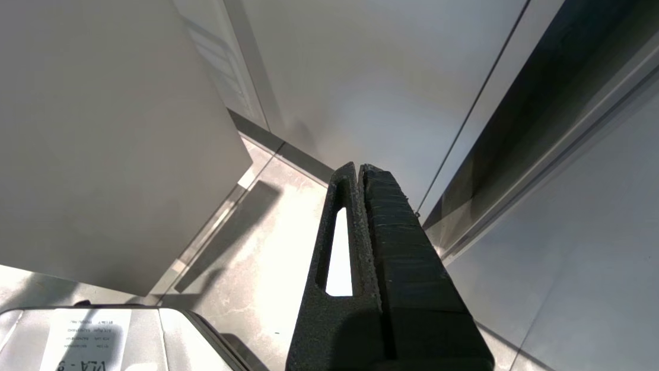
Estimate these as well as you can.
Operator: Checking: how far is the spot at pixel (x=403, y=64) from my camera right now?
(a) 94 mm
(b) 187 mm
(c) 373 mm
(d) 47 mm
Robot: c
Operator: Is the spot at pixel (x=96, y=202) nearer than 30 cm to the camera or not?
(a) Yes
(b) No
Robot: b
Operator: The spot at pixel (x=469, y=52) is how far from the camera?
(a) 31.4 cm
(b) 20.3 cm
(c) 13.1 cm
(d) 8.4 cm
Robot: a
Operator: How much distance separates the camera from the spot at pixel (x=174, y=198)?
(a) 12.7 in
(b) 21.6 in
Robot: b
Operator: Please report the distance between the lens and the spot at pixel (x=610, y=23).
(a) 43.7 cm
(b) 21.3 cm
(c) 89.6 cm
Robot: b
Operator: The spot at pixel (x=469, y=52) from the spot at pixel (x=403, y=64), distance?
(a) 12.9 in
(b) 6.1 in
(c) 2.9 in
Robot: c
